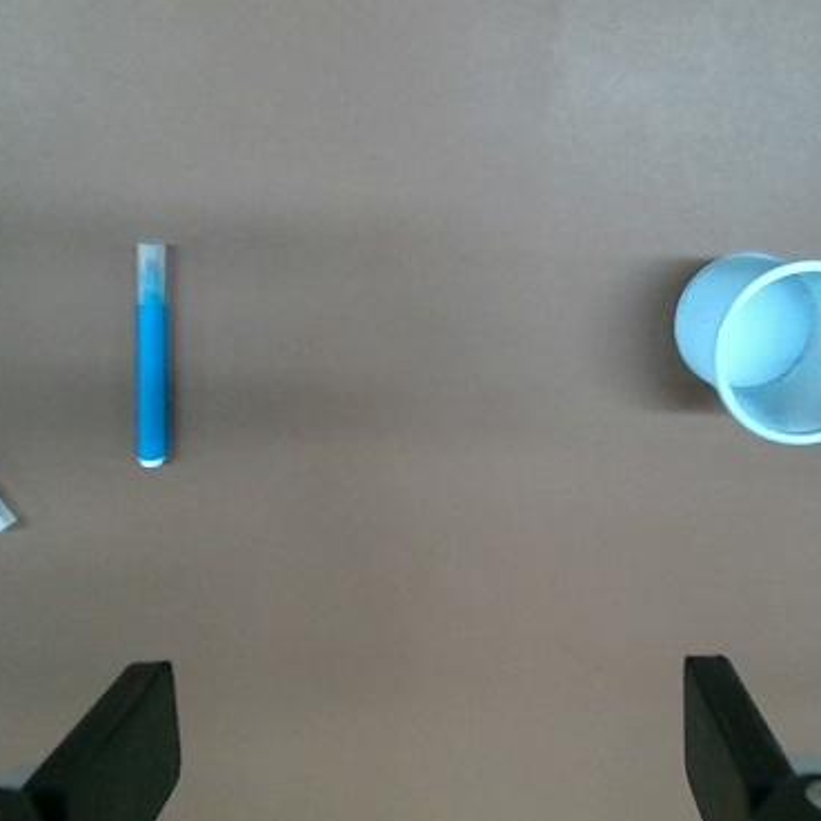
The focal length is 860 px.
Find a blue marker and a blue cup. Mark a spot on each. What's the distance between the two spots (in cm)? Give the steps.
Blue marker: pixel (154, 361), depth ≈ 49.1 cm
Blue cup: pixel (797, 343), depth ≈ 49.8 cm
Difference in the image plane ≈ 37.0 cm
Depth difference = 49.8 - 49.1 = 0.7 cm
Distance = sqrt(difference in the image plane^2 + depth difference^2) = sqrt(37.0^2 + 0.7^2) = 37.0 cm
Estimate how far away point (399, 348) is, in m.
0.502
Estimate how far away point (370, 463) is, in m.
0.518
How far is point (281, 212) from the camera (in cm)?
48.3
